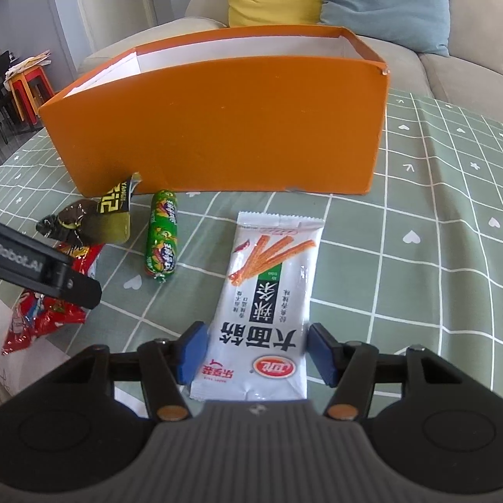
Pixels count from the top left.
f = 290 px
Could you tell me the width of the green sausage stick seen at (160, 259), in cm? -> 2.2 cm, roughly.
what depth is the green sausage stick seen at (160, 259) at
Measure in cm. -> I'd say 18.6 cm.
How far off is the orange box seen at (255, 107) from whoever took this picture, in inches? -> Close to 7.0 in.
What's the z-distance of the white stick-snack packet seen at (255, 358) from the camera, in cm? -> Roughly 13.5 cm from the viewpoint.
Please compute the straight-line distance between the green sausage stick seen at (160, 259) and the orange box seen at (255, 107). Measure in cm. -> Straight line: 12.2 cm.
